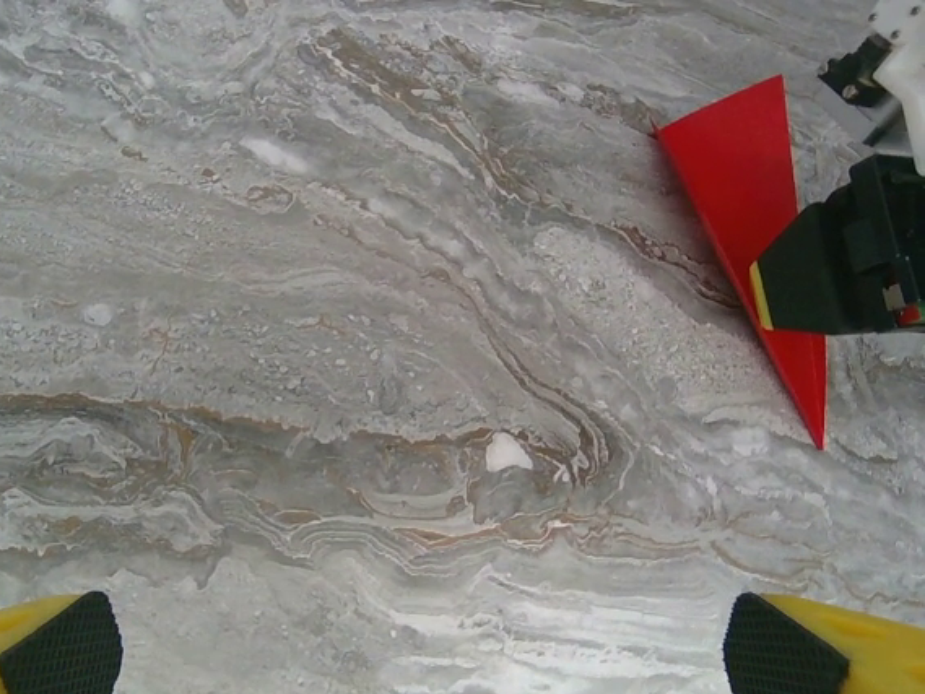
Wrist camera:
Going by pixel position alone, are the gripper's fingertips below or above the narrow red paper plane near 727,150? below
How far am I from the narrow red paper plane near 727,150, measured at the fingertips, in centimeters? 34.0 cm
